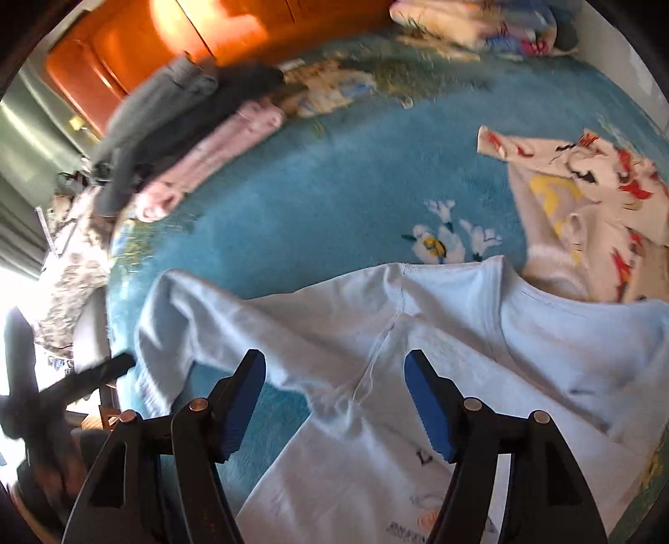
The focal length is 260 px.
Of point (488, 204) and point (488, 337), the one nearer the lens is point (488, 337).
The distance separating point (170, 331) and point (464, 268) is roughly 12.2 inches.
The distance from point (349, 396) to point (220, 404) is 5.0 inches.
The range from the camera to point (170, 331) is 10.0 inches.
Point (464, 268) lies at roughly 7.1 inches from the camera.
